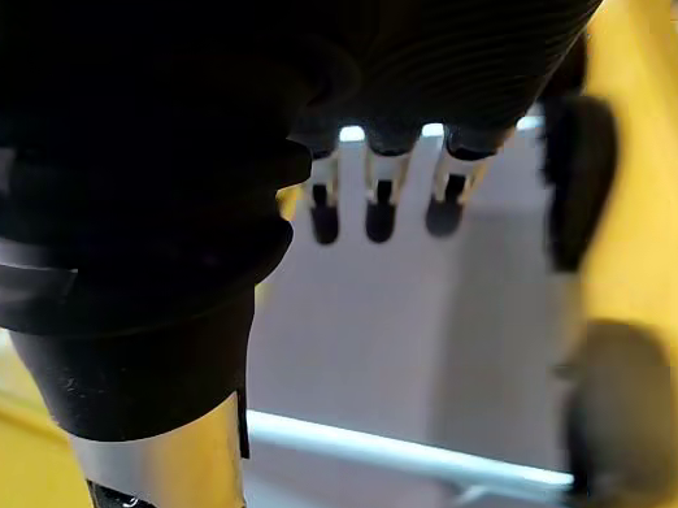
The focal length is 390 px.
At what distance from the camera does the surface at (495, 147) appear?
4.6 inches.

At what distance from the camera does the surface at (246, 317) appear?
3.0 inches.

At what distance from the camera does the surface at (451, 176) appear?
5.8 inches.

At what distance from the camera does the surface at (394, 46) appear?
2.5 inches.

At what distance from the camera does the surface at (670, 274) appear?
8.3 inches.

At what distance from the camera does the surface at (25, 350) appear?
2.4 inches.

